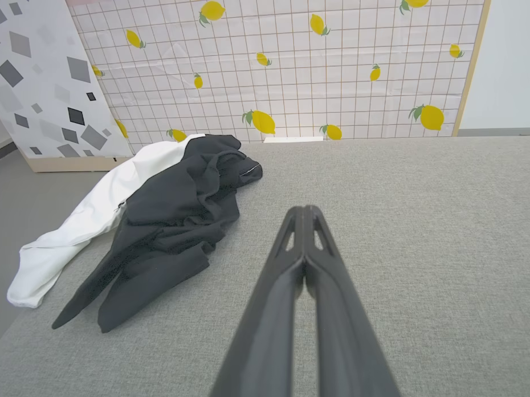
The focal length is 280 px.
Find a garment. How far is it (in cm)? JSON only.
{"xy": [181, 209], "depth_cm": 28.3}
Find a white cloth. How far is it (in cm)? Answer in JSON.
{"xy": [47, 254], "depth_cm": 30.6}
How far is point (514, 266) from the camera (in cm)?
24.8
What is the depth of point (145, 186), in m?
0.291
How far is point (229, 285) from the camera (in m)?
0.260
